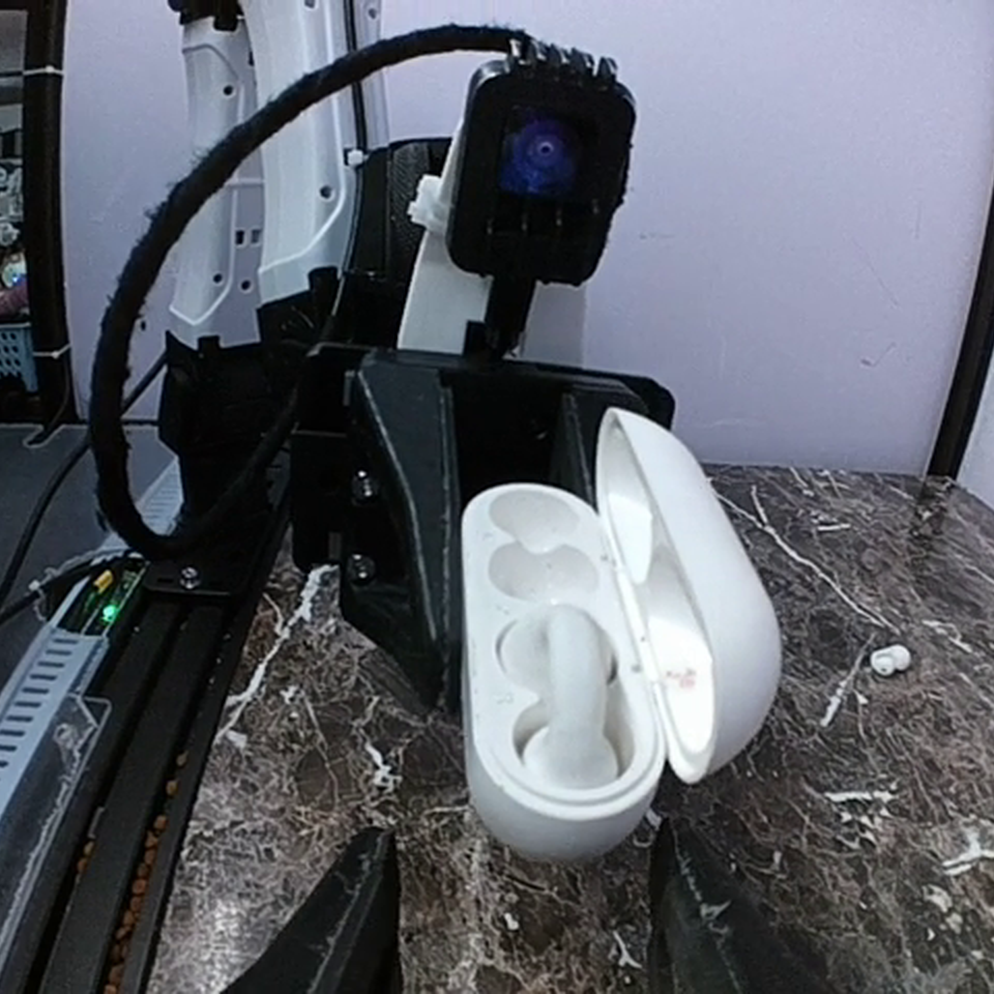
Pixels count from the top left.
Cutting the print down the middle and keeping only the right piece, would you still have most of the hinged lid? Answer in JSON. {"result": "yes"}
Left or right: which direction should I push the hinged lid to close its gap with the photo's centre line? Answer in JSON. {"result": "left"}
